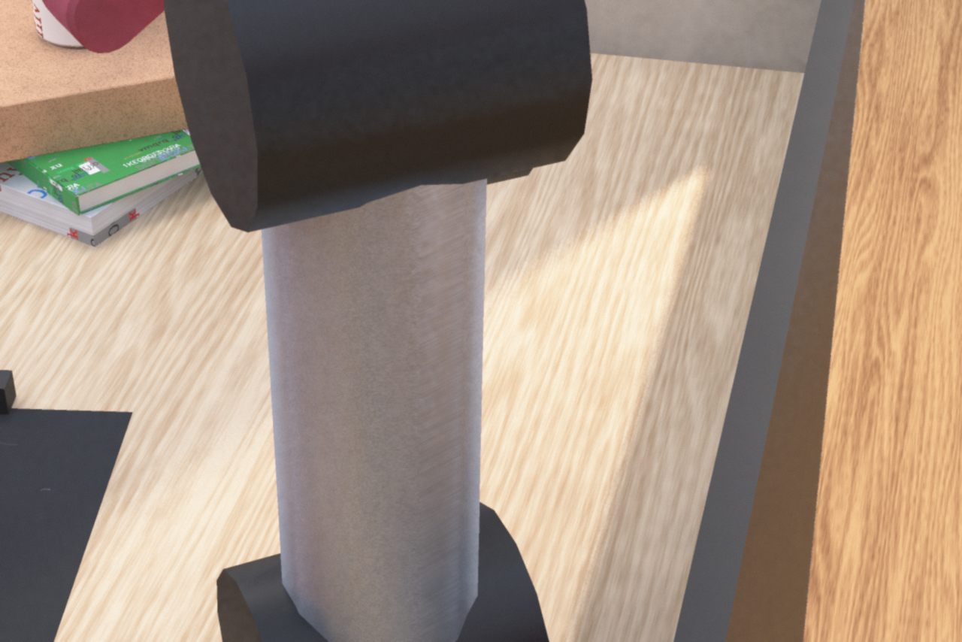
Taking depth into account, what's the distance between the point at 534,628 and the point at 30,103 in m? Round it. Leave out the unit.
Answer:
0.6
How far off is the point at 266,585 from whoever took this picture in m? Round it. Leave out the unit.
Answer:
0.8
What is the distance between the camera and the point at 14,62 in m? Round it. Leave out the unit.
Answer:
1.4
Work out how far the point at 921,51 is from the camera's viewpoint. In m, please. Round it. Leave out the unit.
Answer:
3.2
Please estimate how far the point at 14,62 lies from the point at 411,493. In m, please. Round it. Leave out the unit.
Answer:
0.7
